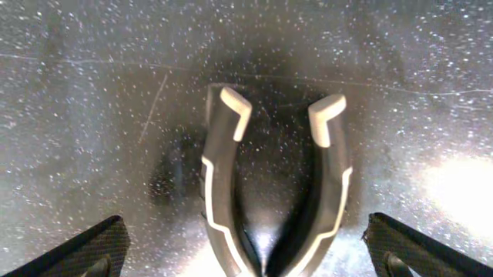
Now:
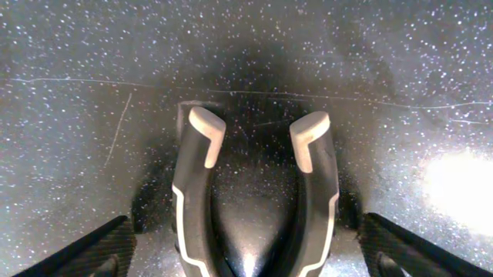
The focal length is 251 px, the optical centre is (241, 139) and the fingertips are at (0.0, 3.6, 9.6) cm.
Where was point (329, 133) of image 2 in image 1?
[344, 113]
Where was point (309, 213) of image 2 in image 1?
[324, 184]
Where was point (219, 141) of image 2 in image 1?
[247, 117]
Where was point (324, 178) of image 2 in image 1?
[339, 153]
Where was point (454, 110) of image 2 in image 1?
[459, 97]
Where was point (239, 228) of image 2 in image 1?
[258, 201]
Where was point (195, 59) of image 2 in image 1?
[225, 45]
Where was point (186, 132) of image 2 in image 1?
[217, 109]
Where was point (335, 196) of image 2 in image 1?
[348, 170]
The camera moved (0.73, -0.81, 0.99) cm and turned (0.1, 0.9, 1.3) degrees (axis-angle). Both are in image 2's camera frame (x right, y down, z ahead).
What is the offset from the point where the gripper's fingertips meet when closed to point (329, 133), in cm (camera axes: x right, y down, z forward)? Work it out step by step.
In image 1: (344, 113)
Lens distortion: small
Without the rotation = (344, 113) rotated by (-0.1, -0.9, -1.3) degrees = (339, 111)
Shift in y = 111 − 133 = -22 px
Pixels from centre = 111 − 139 = -28 px
Depth = (focal length × move down − pixels from centre × move ahead) ÷ shift = (251 × (-0.81) − (-28) × 0.99) ÷ (-22) = (-203.31 − (-27.72)) ÷ (-22) = -175.59 ÷ (-22) = 8.0 cm
Right of the camera = (x − centre x) × depth ÷ focal length = (329 − 241) × 8.0 ÷ 251 = 2.8 cm
Down from the camera = (y − centre y) × depth ÷ focal length = (133 − 139) × 8.0 ÷ 251 = -0.2 cm
From the fingertips = (right, down, depth) − fingertips = (2.8, -0.2, 8.0) − (0.0, 3.6, 9.6) = (2.8, -3.8, -1.6) cm
Between the fingers? no
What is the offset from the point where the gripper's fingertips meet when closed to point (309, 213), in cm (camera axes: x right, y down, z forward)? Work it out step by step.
In image 1: (324, 184)
Lens distortion: small
Without the rotation = (324, 184) rotated by (-0.1, -0.9, -1.3) degrees = (321, 182)
Shift in y = 182 − 213 = -31 px
Pixels from centre = 182 − 139 = 43 px
Depth = (focal length × move down − pixels from centre × move ahead) ÷ shift = (251 × (-0.81) − 43 × 0.99) ÷ (-31) = (-203.31 − 42.57) ÷ (-31) = -245.88 ÷ (-31) = 7.9 cm
Right of the camera = (x − centre x) × depth ÷ focal length = (309 − 241) × 7.9 ÷ 251 = 2.1 cm
Down from the camera = (y − centre y) × depth ÷ focal length = (213 − 139) × 7.9 ÷ 251 = 2.3 cm
From the fingertips = (right, down, depth) − fingertips = (2.1, 2.3, 7.9) − (0.0, 3.6, 9.6) = (2.1, -1.3, -1.7) cm
Between the fingers? no
